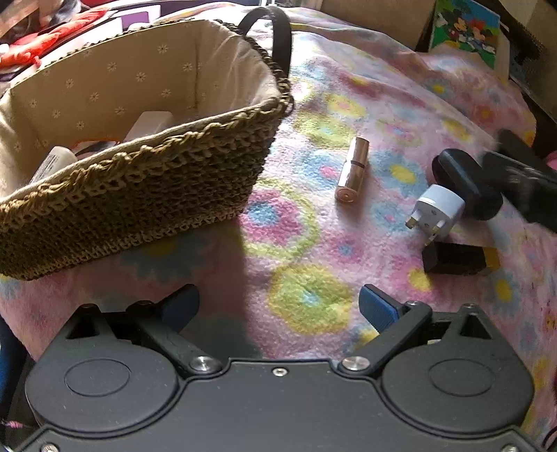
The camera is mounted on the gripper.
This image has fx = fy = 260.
Tell me if the rose-gold lipstick is wider than 4.8 centimetres.
A) No B) Yes
=> A) No
Depth-wise, which is further back, the rose-gold lipstick or the white plug adapter?
A) the rose-gold lipstick B) the white plug adapter
=> A) the rose-gold lipstick
Find the real distance, not the image one, between the white block at (x=150, y=123) and the rose-gold lipstick at (x=352, y=170).
A) 17 centimetres B) 10 centimetres
=> A) 17 centimetres
What's the depth to the rounded black pouch?
A) 9 centimetres B) 82 centimetres C) 40 centimetres D) 19 centimetres
=> D) 19 centimetres
